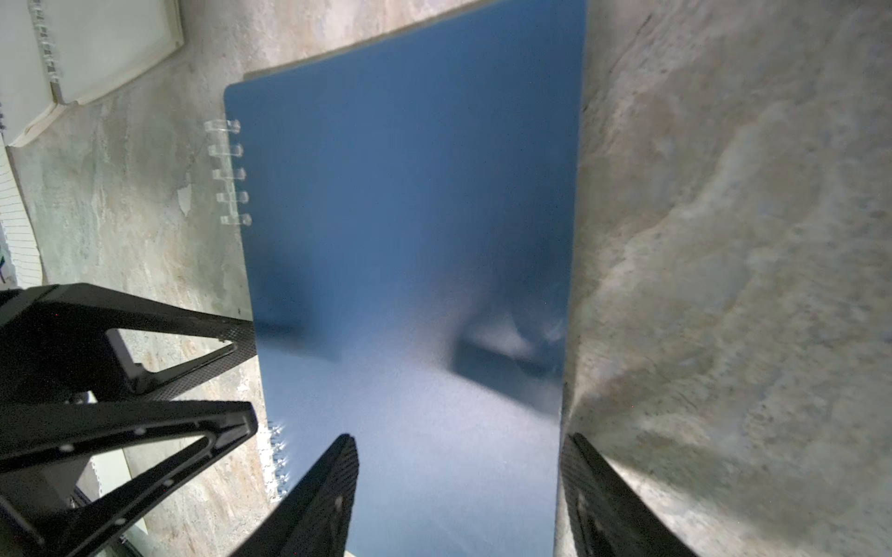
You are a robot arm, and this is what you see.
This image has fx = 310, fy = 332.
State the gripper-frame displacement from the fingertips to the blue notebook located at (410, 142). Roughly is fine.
2 centimetres left, 8 centimetres up and 5 centimetres forward to reach the blue notebook.
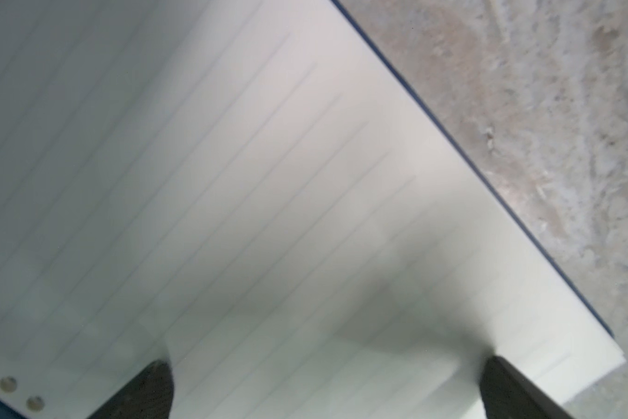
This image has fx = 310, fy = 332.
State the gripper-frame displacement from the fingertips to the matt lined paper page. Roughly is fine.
4 centimetres left, 5 centimetres up and 2 centimetres forward to reach the matt lined paper page.
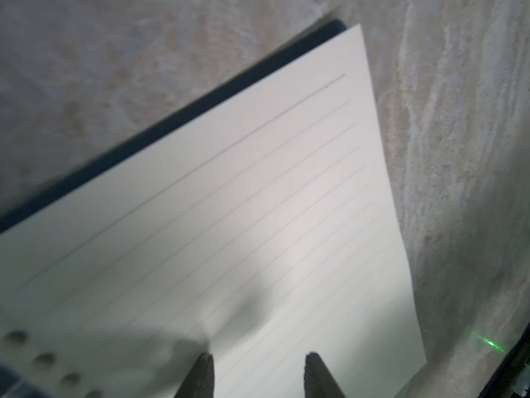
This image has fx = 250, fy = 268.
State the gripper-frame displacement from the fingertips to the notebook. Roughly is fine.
1 centimetre left, 4 centimetres up and 2 centimetres forward to reach the notebook.
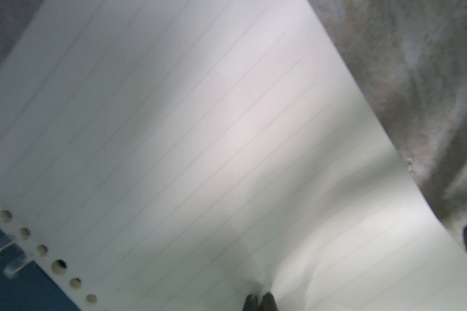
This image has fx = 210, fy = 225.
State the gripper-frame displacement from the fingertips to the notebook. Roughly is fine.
3 centimetres left, 6 centimetres up and 1 centimetre forward to reach the notebook.
